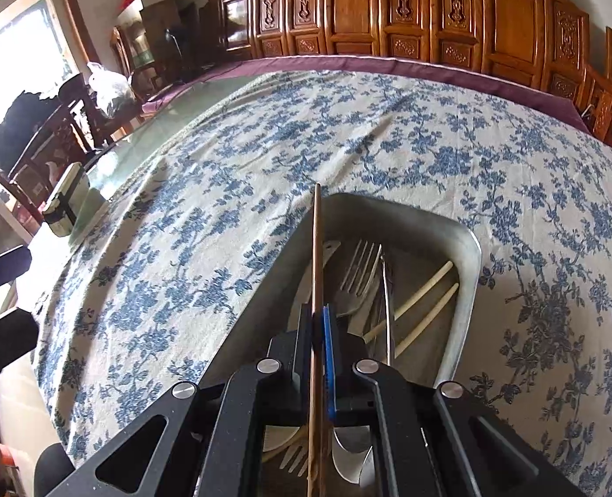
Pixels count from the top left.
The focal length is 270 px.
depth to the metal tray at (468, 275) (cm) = 16
